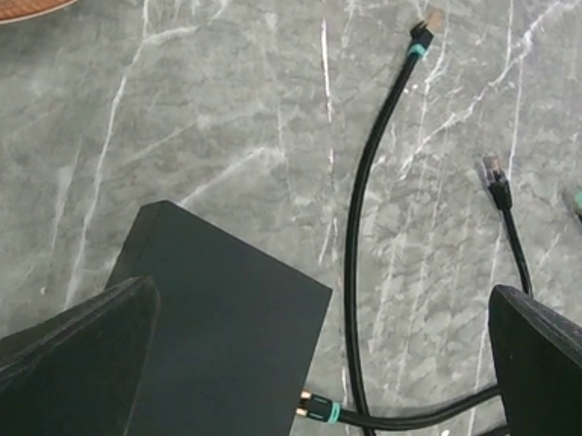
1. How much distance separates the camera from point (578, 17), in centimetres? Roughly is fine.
55
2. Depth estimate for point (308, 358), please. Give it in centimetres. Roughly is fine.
29
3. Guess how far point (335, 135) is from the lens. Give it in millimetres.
346
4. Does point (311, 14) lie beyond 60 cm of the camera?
No.
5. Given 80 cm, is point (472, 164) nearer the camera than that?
Yes.
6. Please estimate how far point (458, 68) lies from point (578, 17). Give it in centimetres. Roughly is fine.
22
